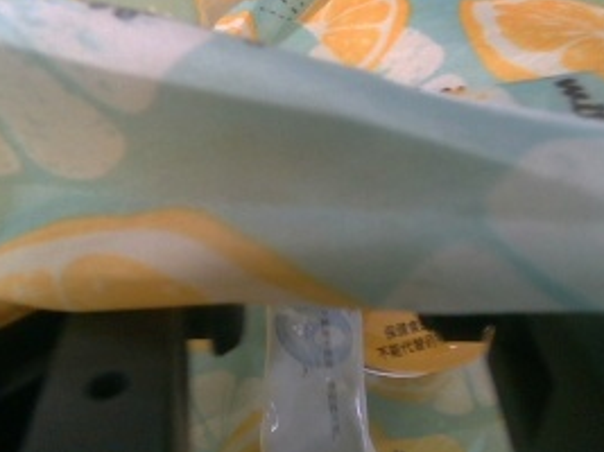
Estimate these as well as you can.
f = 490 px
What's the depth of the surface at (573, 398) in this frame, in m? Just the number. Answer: 0.055
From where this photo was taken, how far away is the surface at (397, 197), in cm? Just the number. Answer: 6.1
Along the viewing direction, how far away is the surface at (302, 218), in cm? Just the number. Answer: 6.2
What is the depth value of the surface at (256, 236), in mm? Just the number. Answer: 62
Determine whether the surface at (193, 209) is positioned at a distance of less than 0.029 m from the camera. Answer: No.
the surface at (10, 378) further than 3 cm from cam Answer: Yes.
